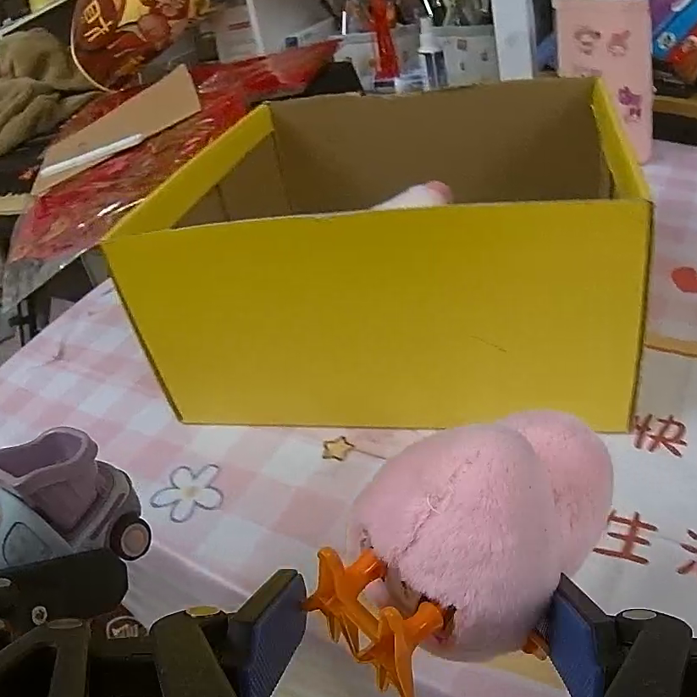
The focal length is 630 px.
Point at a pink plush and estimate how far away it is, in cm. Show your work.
Location: (475, 519)
Edge pixels: (433, 435), (551, 594)
Size in pixels = √((551 − 433)² + (594 − 435)²) = 198 px
Actual size ≈ 3.8 cm
Distance from the camera = focal length × actual size / size in pixels = 630 × 3.8 / 198 = 12.1 cm
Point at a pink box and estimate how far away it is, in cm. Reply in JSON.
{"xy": [602, 30], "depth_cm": 43.1}
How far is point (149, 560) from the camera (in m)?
0.279
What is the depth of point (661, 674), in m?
0.074
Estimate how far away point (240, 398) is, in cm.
30.9
